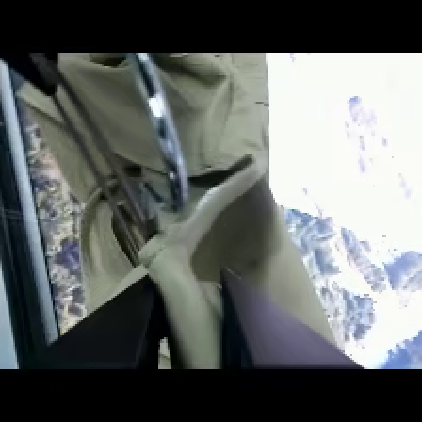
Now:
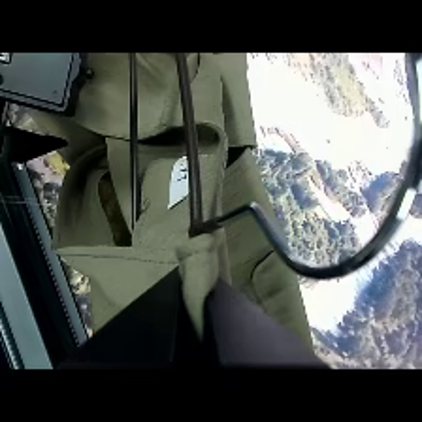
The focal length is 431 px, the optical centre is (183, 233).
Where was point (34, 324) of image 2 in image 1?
[12, 350]
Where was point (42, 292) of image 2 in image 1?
[26, 317]
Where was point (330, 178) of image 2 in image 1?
[354, 247]
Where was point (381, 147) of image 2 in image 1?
[411, 223]
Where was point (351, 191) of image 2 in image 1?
[374, 264]
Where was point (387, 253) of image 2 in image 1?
[403, 339]
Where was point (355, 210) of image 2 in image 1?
[376, 284]
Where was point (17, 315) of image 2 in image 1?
out of view
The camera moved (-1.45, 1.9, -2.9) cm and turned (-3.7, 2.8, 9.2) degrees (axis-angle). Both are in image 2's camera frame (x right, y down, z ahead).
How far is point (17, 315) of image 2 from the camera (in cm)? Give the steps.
Match in image 1: out of view, so can't triangulate
Estimated depth ≈ 46.2 cm
